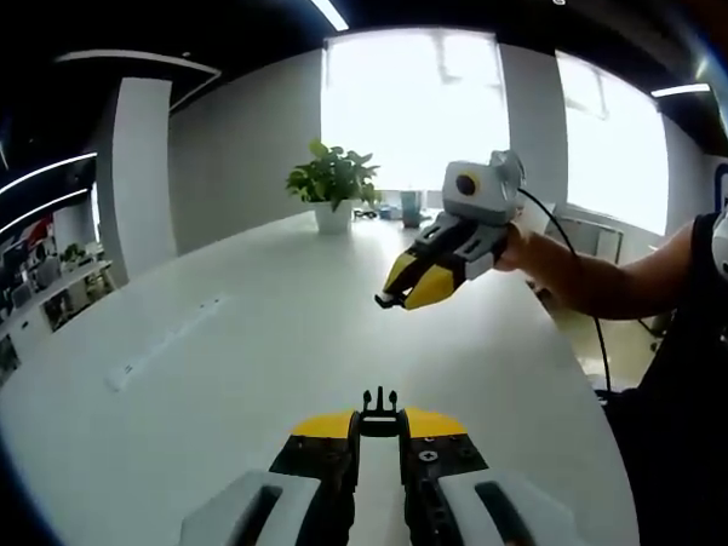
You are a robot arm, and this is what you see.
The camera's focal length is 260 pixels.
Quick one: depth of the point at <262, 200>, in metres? 2.493 metres.
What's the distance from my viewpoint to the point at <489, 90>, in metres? 1.711 metres.
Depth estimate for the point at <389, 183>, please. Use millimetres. 2307 millimetres.
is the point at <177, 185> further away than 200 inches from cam No.
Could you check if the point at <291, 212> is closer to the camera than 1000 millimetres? No.
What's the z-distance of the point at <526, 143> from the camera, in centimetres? 174.3 centimetres.
